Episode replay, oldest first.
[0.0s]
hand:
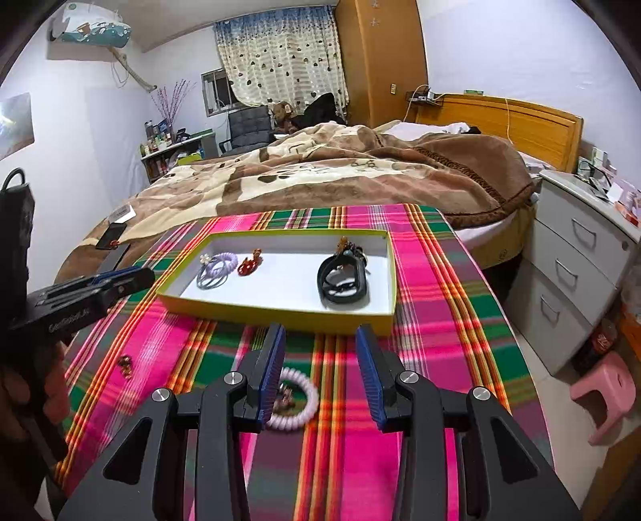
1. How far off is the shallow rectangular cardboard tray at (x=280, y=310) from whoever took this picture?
22.4 cm
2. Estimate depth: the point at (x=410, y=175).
79.6 cm
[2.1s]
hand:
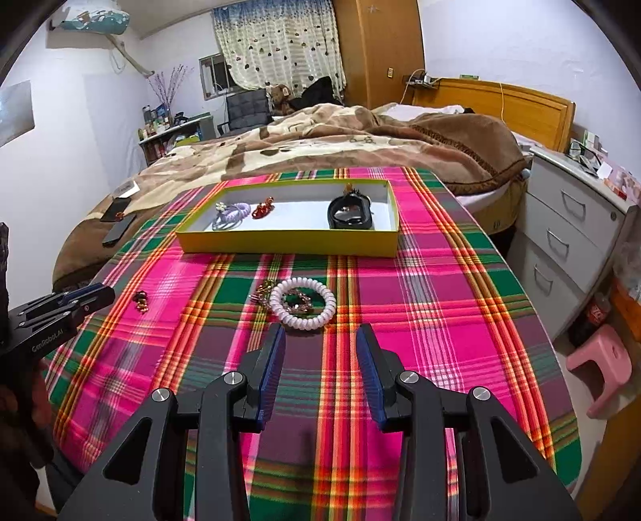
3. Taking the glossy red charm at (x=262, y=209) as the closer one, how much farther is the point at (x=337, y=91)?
180.1 cm
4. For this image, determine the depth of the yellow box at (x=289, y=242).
26.5 cm
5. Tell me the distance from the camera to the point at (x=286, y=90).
201.8 cm
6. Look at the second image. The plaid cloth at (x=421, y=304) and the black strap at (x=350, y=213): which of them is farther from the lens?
The black strap
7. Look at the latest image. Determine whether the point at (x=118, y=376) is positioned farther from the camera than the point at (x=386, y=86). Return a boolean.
False
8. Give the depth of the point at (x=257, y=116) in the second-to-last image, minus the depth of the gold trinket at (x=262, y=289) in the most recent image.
189.5 cm
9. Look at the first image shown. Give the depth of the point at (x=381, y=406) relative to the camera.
6.9 cm
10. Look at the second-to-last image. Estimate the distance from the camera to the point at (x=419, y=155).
87.7 cm
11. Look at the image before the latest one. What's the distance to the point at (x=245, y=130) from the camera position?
219.3 cm
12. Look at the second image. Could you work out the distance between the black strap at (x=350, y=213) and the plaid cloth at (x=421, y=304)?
15.9 cm
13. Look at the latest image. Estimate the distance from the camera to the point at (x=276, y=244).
27.0 cm
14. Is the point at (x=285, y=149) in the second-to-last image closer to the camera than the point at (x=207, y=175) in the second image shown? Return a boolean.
False
